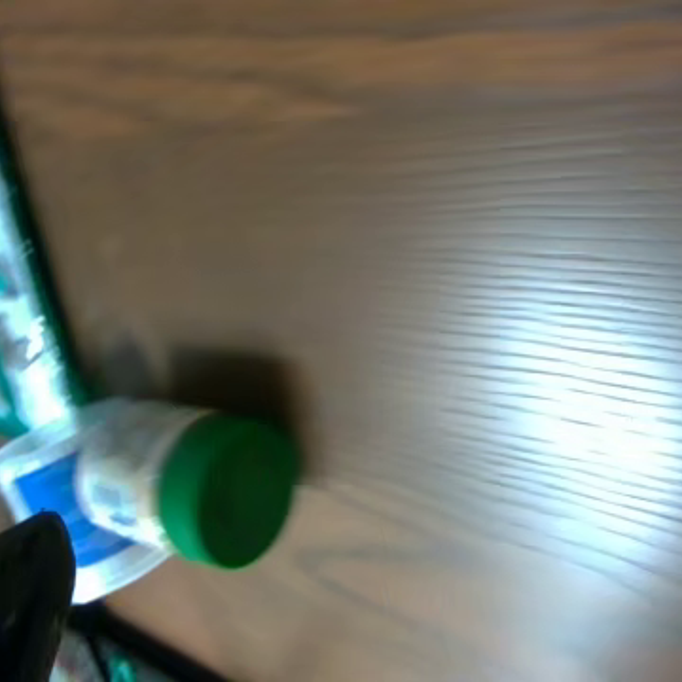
If the gripper and the green-lidded jar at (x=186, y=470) were listed in the camera's left-to-right order, would the green-lidded jar come first?
Yes
Is 'go left' good advice for getting the gripper to the green-lidded jar, judging by the camera view?
Yes
If the wide green cap at (x=230, y=472) were slid right in the camera's view with the gripper held still, would the two get closer?
Yes
Which of the gripper's sides, left or right, faces the wide green cap at (x=230, y=472) from the wrist camera's view?
Left
